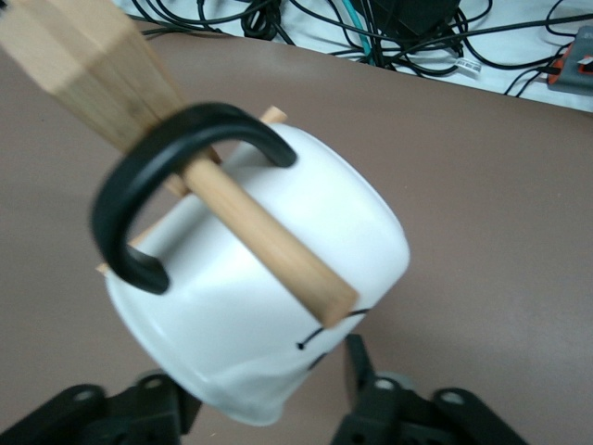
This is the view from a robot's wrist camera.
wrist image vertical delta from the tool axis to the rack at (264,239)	Up 2.6 inches.
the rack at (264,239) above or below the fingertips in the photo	Above.
